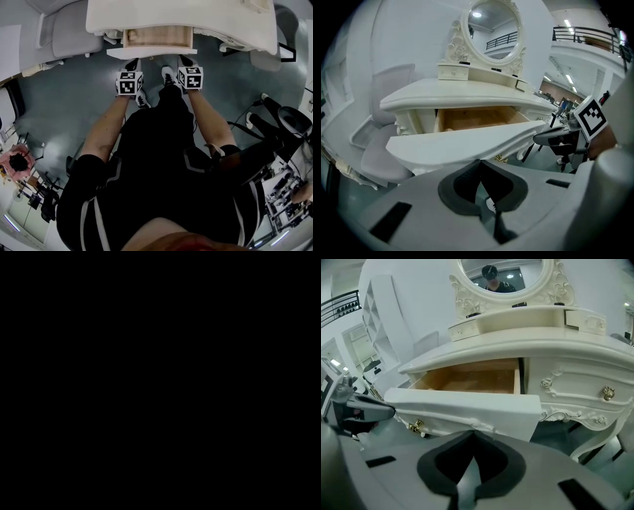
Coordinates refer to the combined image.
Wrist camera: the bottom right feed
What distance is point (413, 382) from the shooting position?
35.9 cm

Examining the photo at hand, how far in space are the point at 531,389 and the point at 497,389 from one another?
0.089 m

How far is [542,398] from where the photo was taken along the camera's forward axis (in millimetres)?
192

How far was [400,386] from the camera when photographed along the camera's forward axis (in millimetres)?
744

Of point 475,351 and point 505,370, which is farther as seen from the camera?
point 505,370

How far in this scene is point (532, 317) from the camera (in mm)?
340

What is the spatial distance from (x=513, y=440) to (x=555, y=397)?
183 millimetres

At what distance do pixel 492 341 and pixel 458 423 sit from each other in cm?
15.4

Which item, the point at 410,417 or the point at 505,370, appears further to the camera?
the point at 505,370

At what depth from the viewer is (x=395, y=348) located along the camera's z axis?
0.670m

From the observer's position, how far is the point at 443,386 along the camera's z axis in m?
0.360

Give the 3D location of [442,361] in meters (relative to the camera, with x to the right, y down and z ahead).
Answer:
(-0.080, -0.053, 0.194)

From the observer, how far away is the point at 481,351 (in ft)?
0.527

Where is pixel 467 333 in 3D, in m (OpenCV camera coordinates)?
(-0.049, -0.259, 0.416)

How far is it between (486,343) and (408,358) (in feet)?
3.364

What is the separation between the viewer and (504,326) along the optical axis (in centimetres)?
42.0

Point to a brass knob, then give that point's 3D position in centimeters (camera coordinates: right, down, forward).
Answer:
[416, 426], at (-11.9, 8.3, 14.4)
